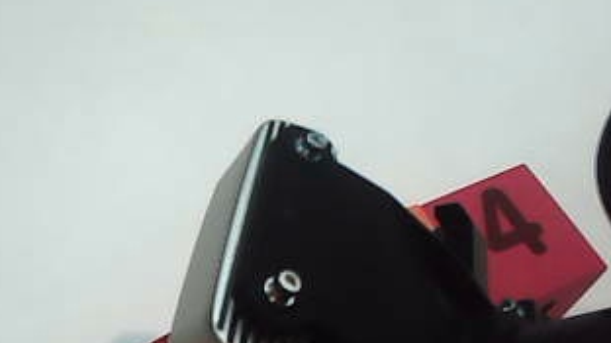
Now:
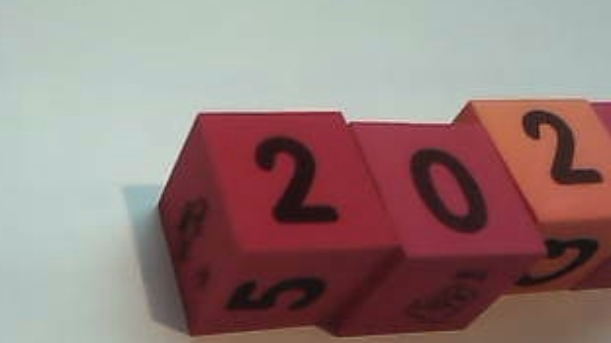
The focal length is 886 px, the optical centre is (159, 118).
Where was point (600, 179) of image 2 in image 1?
hidden
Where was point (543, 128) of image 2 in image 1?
hidden
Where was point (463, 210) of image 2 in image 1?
out of view
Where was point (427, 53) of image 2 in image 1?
hidden
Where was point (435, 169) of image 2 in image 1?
out of view
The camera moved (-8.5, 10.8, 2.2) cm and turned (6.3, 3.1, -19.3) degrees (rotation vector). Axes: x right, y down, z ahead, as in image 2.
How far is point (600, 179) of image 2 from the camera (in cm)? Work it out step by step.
Same point in image 1: hidden, so can't triangulate
Estimated depth: about 29.5 cm
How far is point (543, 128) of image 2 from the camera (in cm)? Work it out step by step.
Same point in image 1: hidden, so can't triangulate
Estimated depth: about 30.5 cm
